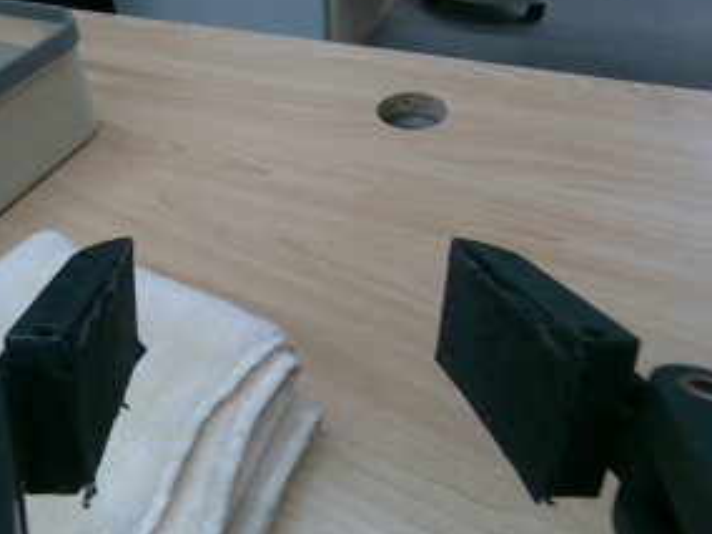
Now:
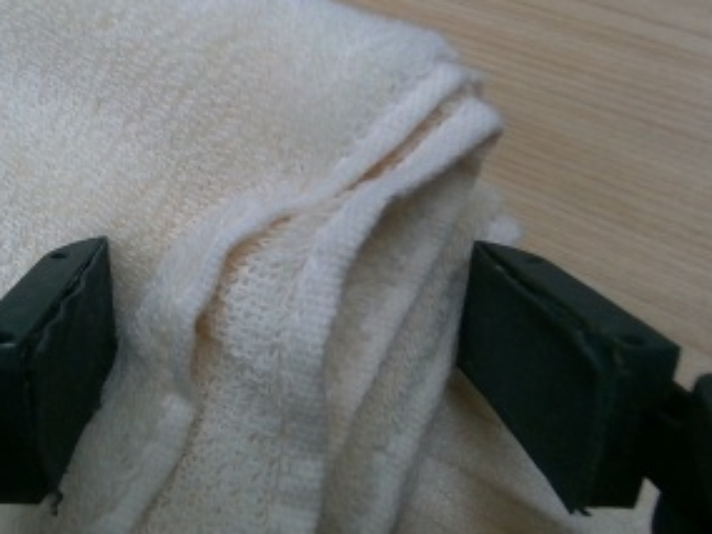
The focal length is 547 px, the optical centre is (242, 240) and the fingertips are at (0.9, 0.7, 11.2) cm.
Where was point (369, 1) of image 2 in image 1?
[263, 275]
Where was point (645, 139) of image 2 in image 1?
[394, 359]
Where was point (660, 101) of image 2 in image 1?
[403, 338]
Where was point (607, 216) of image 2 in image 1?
[372, 401]
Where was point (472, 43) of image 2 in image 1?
[315, 303]
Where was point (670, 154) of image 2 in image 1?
[405, 367]
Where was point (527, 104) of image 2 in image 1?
[339, 339]
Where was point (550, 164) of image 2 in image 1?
[347, 373]
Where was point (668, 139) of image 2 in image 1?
[404, 359]
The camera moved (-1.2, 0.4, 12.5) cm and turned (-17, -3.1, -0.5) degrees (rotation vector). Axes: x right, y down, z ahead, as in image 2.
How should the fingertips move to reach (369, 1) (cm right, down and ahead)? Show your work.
Same point in image 1: (263, 275)
Lens distortion: small
Corrected for the turn = (263, 275) rotated by (17, 3.1, 0.5) degrees = (294, 110)
Disparity in y = 110 - 1 = 109 px
Pixels from centre = 110 - 240 = -130 px
Depth = (focal length * move down - pixels from centre * move ahead) / disparity = (547 * 0.4 - (-130) * 12.5) / 109 = (218.8 - (-1625)) / 109 = 1843.8 / 109 = 16.9 cm
Right of the camera = (x - centre x) * depth / focal length = (369 - 242) * 16.9 / 547 = 3.9 cm
Down from the camera = (y - centre y) * depth / focal length = (1 - 240) * 16.9 / 547 = -7.4 cm
Offset = (right, down, depth) - fingertips = (3.9, -7.4, 16.9) - (0.9, 0.7, 11.2) = (3.0, -8.1, 5.7) cm
Between the fingers? no
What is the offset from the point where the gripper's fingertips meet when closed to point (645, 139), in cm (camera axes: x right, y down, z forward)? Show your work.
Same point in image 1: (394, 359)
Lens distortion: small
Corrected for the turn = (394, 359) rotated by (17, 3.1, 0.5) degrees = (423, 197)
Disparity in x = 423 - 645 = -222 px
Pixels from centre = 423 - 242 = 181 px
Depth = (focal length * move right - pixels from centre * move ahead) / disparity = (547 * (-1.2) - 181 * 12.5) / (-222) = (-656.4 - 2262.5) / (-222) = -2918.9 / (-222) = 13.1 cm
Right of the camera = (x - centre x) * depth / focal length = (645 - 242) * 13.1 / 547 = 9.7 cm
Down from the camera = (y - centre y) * depth / focal length = (139 - 240) * 13.1 / 547 = -2.4 cm
Offset = (right, down, depth) - fingertips = (9.7, -2.4, 13.1) - (0.9, 0.7, 11.2) = (8.8, -3.1, 1.9) cm
Between the fingers? no
